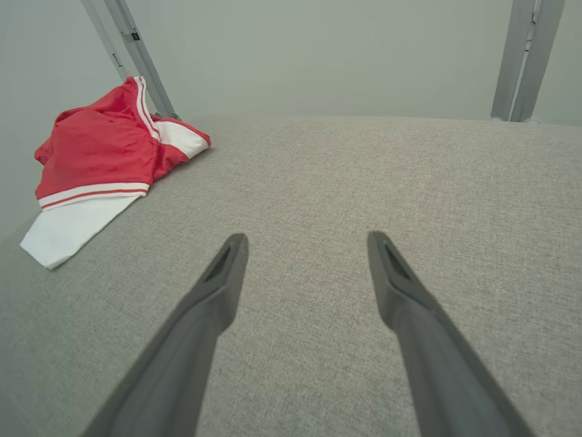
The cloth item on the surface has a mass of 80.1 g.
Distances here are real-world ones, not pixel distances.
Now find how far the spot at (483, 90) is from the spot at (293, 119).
Approximately 16.1 in.
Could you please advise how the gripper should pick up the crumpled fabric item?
Pinch a raised fold of the cloth gently between the fingers and lift slowly so it doesn't slip.
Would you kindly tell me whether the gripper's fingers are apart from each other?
Yes, they are apart.
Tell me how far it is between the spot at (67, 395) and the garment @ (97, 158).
Approximately 10.7 in.
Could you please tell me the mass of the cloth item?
The cloth item has a mass of 80.1 g.
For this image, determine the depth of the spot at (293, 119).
Approximately 18.6 in.
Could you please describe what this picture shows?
Two dark gripper fingers reach over a plain grey-beige surface, with a crumpled red and white piece of clothing at the left and metal rails against a pale wall behind.
